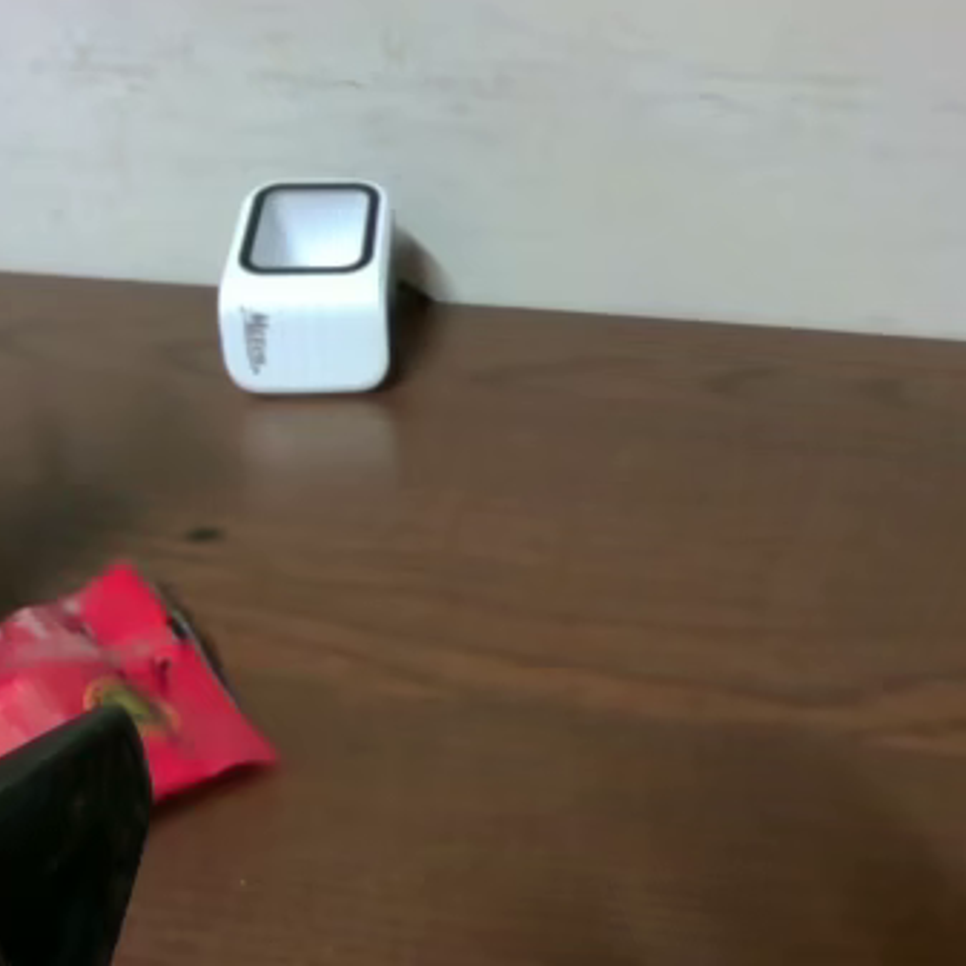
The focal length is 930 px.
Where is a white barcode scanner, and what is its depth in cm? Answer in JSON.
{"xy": [305, 288], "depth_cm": 47.8}
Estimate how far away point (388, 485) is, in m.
0.434
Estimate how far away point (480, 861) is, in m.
0.267
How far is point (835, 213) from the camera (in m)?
0.562
